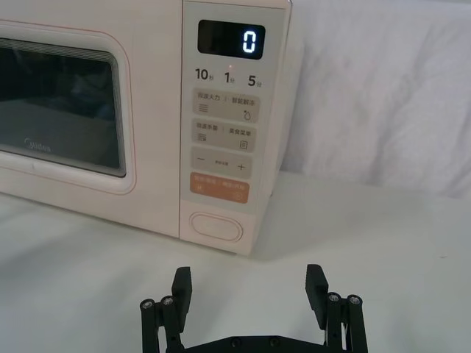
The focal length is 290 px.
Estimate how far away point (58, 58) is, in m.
0.27
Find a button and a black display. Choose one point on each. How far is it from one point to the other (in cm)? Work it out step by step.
Button: pixel (213, 226), depth ≈ 29.8 cm
Black display: pixel (219, 38), depth ≈ 22.1 cm
Difference in the image plane ≈ 15.6 cm
Depth difference = 29.8 - 22.1 = 7.7 cm
Distance = √(difference in the image plane² + depth difference²) = √(15.6² + 7.7²) = 17.4 cm
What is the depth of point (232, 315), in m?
0.26
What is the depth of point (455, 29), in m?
0.46
